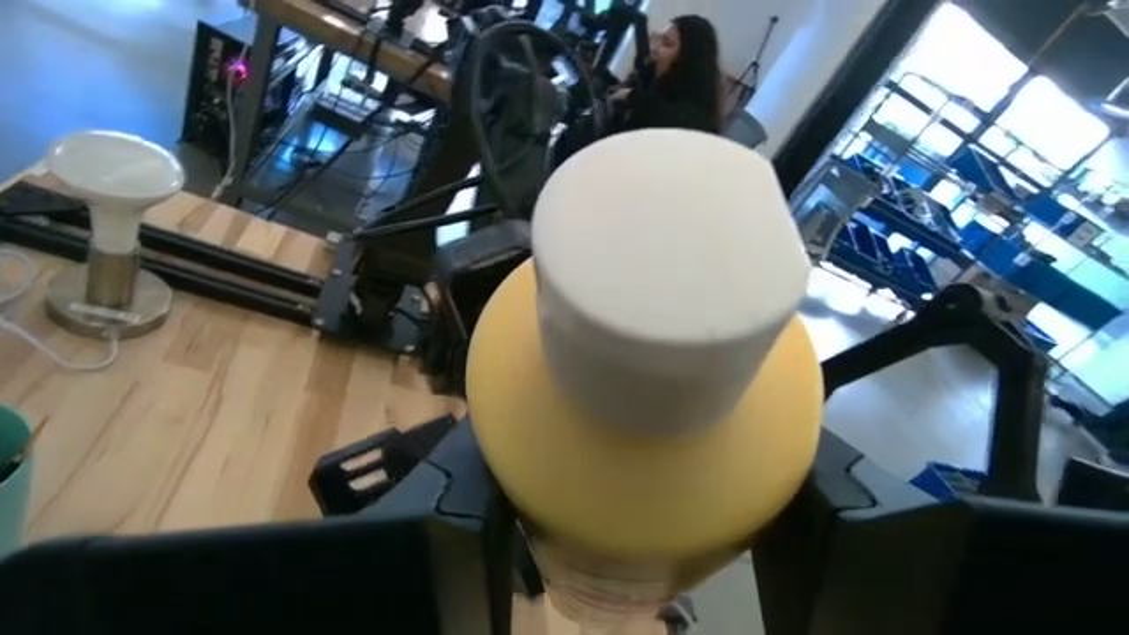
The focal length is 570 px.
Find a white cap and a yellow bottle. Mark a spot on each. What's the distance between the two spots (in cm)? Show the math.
White cap: pixel (672, 258), depth ≈ 5.3 cm
Yellow bottle: pixel (644, 381), depth ≈ 5.4 cm
Difference across the image ≈ 1.2 cm
Depth difference = 5.4 − 5.3 = 0.1 cm
Straight-line distance = √(difference across the image² + depth difference²) = √(1.2² + 0.1²) = 1.2 cm
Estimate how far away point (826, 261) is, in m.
4.496
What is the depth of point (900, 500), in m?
0.065
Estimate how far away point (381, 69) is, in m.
1.679
